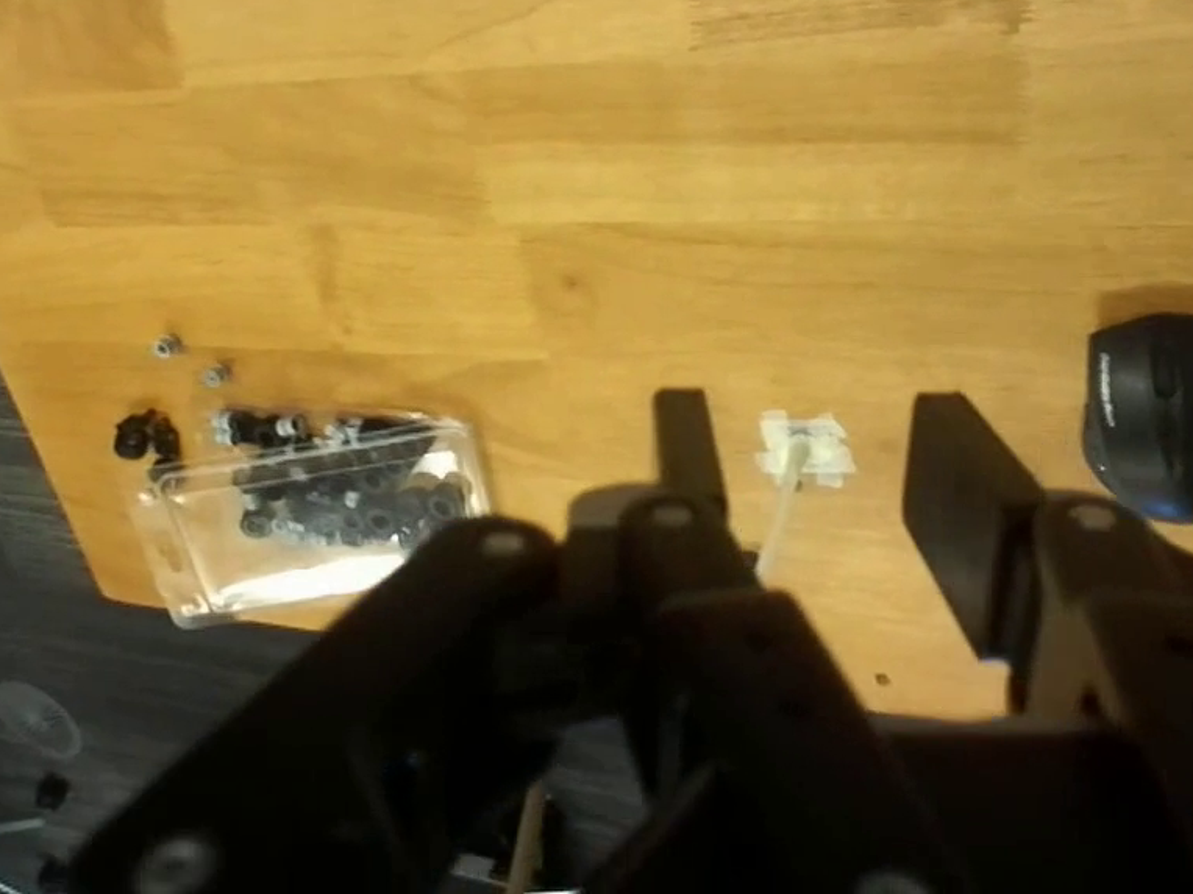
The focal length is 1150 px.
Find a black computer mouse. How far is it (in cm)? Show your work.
Position in the image: (1178, 436)
Endpoints: (1176, 314), (1176, 521)
Size in the image = 521 - 314 = 207 px
Real size: about 8.9 cm
Depth = focal length * real size / size in the image = 1150 * 8.9 / 207 = 49.4 cm
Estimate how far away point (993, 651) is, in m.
0.14
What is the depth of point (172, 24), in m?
0.57
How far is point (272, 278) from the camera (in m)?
0.63
